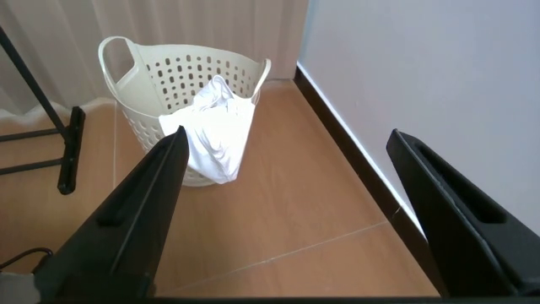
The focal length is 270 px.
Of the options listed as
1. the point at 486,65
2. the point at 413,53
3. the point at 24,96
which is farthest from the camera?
the point at 24,96

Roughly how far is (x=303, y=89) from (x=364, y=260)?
2.665 feet

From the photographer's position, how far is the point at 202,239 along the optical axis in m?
0.806

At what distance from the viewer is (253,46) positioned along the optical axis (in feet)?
3.890

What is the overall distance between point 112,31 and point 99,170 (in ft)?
1.597

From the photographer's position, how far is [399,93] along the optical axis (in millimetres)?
779

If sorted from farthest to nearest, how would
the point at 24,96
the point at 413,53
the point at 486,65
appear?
the point at 24,96
the point at 413,53
the point at 486,65

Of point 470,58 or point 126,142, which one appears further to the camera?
point 126,142

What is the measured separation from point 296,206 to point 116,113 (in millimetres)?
828

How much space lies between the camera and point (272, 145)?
108.4 centimetres

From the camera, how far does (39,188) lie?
865 mm

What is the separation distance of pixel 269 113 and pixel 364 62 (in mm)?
467

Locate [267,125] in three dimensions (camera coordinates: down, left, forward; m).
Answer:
(-0.119, 0.003, 1.163)

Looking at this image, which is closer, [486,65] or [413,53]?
[486,65]

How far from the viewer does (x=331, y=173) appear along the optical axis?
3.346 feet

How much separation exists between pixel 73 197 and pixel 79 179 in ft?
0.228

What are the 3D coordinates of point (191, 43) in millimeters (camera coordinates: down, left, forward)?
(-439, 307, 1085)

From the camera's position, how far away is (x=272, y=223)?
0.861 m

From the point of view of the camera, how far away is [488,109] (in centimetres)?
55.8

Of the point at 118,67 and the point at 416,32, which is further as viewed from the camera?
the point at 118,67

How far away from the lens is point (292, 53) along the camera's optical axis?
4.148 ft

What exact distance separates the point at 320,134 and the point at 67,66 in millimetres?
1002

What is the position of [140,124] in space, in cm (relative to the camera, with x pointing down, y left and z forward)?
(-7.4, 32.8, 69.5)
